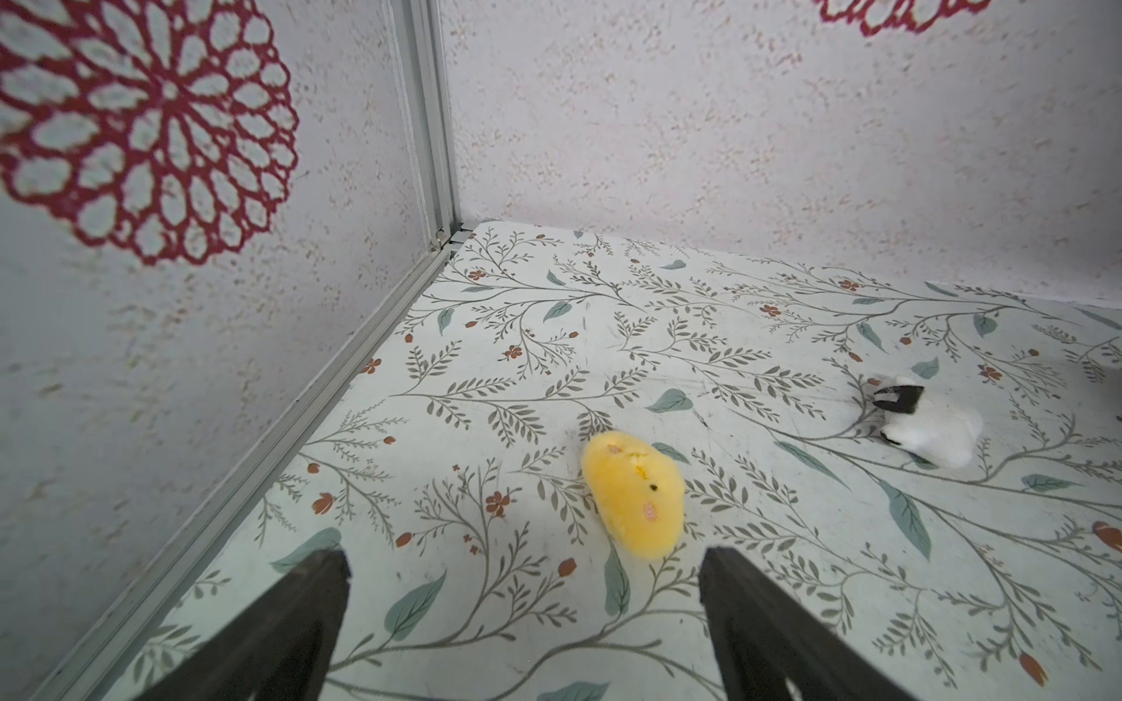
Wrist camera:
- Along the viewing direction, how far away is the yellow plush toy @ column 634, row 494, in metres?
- approximately 0.19 meters
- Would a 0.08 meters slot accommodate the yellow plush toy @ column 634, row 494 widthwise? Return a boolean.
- true
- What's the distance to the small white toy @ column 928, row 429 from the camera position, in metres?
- approximately 0.22 meters
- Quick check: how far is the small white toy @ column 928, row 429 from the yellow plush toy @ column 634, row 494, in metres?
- approximately 0.18 meters
